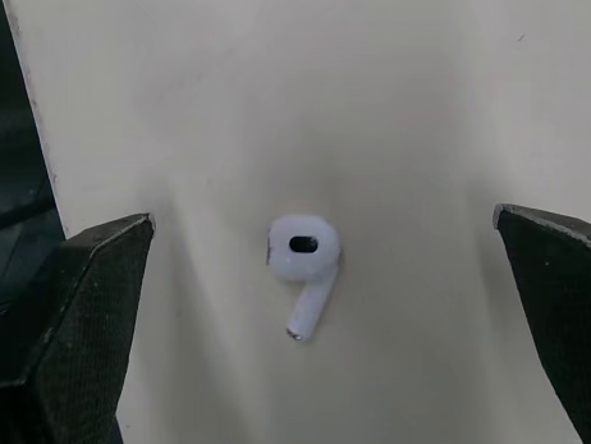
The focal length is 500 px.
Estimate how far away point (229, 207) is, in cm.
12.4
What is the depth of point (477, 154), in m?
0.121
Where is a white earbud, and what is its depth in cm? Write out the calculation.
Position in the image: (303, 243)
Endpoints: (304, 215), (304, 338)
Apparent span = 338 - 215 = 123 px
Real span ≈ 3.2 cm
Distance = focal length · real span / apparent span = 500 · 3.2 / 123 = 13.0 cm
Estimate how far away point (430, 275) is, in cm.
12.4
